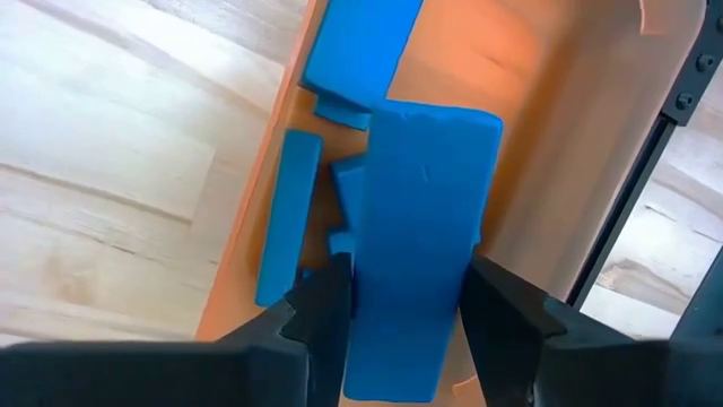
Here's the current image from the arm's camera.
To line the hand up with the blue block at (415, 242), how far left or right, and how far up or down, in m?
=> right by 0.002 m; up by 0.016 m
